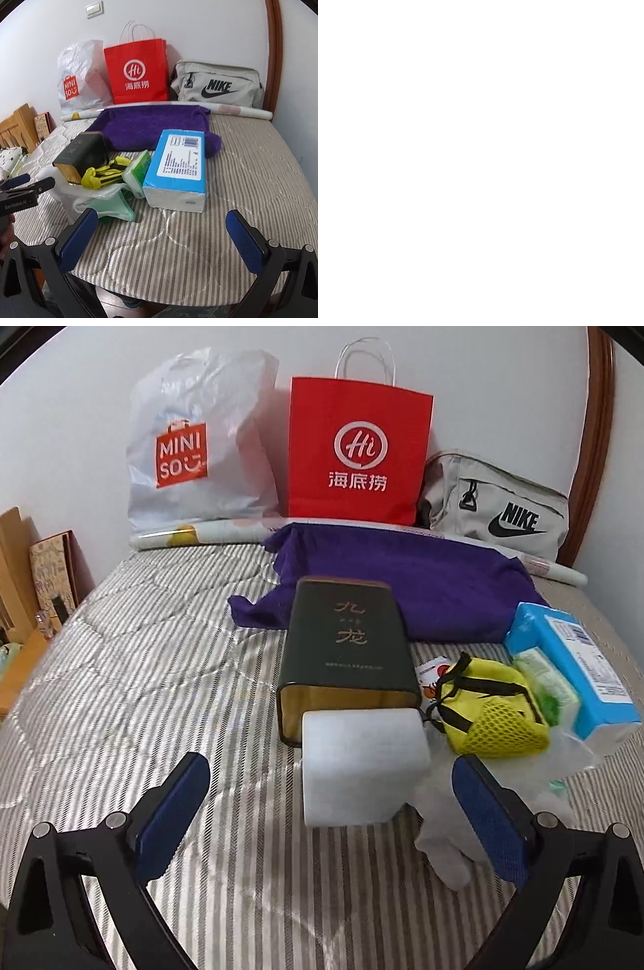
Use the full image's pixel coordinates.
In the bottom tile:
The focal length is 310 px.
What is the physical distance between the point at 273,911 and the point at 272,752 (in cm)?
10.3

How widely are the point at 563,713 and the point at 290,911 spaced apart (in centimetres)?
21.1

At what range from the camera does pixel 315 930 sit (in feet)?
0.35

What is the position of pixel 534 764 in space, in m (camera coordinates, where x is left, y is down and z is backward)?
(-0.116, 0.062, -0.127)

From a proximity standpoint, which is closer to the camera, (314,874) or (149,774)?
(314,874)

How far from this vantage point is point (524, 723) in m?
0.14

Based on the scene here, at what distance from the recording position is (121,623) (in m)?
0.29

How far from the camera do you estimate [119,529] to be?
549mm

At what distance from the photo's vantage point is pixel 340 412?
1.214 feet

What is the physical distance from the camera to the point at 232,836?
14.5 centimetres

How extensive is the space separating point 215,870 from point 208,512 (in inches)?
17.71

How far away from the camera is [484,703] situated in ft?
0.51

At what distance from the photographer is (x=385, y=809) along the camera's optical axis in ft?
0.45

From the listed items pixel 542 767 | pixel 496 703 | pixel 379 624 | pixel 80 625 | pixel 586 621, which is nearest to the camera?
pixel 542 767

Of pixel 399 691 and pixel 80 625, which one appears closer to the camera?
pixel 399 691

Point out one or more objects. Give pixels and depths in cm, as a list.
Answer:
- striped bed [137,683]: 22.7 cm
- dark tin [343,643]: 18.0 cm
- white foam block [363,763]: 10.6 cm

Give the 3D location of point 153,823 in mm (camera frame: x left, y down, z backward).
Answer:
(47, 47, -64)

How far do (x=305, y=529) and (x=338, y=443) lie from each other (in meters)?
0.17
